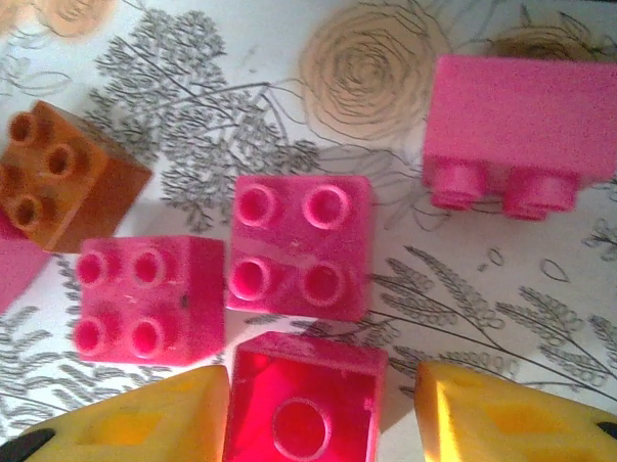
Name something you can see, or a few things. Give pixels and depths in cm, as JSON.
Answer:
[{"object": "upturned magenta brick", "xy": [300, 418], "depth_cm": 8.0}, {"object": "orange brick", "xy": [54, 187], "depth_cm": 10.8}]

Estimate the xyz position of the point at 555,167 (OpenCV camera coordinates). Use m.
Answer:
(0.041, -0.011, 0.066)

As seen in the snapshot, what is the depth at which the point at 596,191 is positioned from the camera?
0.09m

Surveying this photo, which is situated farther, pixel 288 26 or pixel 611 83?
pixel 288 26

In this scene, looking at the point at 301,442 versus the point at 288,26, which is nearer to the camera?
the point at 301,442

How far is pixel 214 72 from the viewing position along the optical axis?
4.75 inches

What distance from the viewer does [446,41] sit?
103 millimetres

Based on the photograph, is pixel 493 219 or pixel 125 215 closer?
pixel 493 219

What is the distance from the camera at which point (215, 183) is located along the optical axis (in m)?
0.12

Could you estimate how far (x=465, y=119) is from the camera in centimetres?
7.0

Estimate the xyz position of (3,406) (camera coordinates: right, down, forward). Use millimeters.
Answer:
(-99, 57, 130)

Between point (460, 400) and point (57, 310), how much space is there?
0.12 meters

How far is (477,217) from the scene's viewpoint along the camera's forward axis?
0.320 ft

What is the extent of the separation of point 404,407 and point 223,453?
0.145 feet

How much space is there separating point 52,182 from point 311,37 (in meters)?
0.08

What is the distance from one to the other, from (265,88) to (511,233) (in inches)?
3.04

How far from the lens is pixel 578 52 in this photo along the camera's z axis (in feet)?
0.31

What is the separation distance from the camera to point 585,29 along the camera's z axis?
94 mm
